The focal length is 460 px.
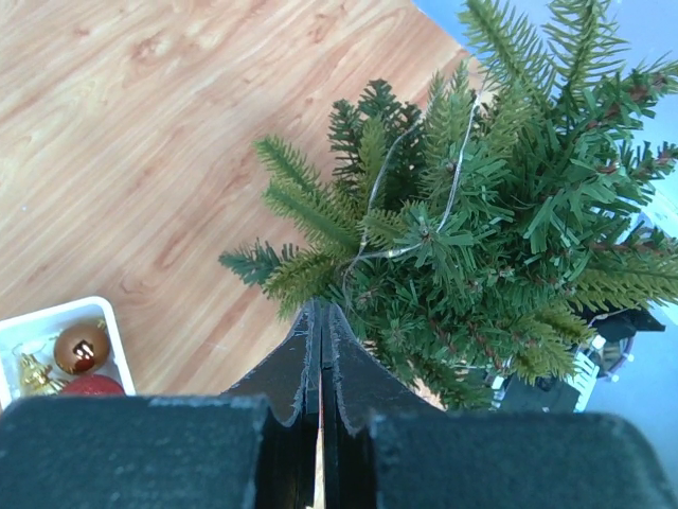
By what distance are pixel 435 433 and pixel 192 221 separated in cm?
50.7

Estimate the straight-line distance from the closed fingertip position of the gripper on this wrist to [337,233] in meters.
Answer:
0.079

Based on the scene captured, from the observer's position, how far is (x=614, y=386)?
2.073ft

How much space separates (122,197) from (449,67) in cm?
50.2

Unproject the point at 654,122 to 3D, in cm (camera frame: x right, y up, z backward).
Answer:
(47.0, 19.7, -69.3)

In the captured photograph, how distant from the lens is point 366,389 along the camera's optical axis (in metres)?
0.081

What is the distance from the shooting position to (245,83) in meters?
0.577

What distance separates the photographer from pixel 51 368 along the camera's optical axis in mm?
403

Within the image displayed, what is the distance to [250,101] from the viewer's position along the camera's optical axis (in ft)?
1.877

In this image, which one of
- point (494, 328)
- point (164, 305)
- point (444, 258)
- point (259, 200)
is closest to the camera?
point (444, 258)

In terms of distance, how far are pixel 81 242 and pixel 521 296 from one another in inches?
17.23

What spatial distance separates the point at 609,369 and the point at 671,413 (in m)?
0.118

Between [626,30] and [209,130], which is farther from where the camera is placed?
[626,30]

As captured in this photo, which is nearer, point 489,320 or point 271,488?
point 271,488

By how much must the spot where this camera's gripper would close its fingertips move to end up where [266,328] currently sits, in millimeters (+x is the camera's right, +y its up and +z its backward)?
(-75, -62, -354)

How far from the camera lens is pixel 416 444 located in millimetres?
33

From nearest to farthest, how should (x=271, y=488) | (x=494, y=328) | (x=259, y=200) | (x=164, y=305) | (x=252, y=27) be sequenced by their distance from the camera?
(x=271, y=488)
(x=494, y=328)
(x=164, y=305)
(x=259, y=200)
(x=252, y=27)

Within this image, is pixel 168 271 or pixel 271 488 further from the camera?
pixel 168 271

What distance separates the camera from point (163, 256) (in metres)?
0.489

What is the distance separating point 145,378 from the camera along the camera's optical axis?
1.480 feet

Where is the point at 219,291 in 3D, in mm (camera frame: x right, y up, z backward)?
(-131, -40, -498)

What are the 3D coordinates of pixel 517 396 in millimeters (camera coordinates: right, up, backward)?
(224, -178, -580)

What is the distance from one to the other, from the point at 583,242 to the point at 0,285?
494mm

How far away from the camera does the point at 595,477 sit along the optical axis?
32 millimetres

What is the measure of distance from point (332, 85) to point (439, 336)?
1.598ft

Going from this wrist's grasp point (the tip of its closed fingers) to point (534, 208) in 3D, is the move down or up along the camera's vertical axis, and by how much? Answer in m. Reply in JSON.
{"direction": "up", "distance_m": 0.037}

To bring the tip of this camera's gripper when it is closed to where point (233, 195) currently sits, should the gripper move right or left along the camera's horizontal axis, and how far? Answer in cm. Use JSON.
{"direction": "left", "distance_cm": 11.7}
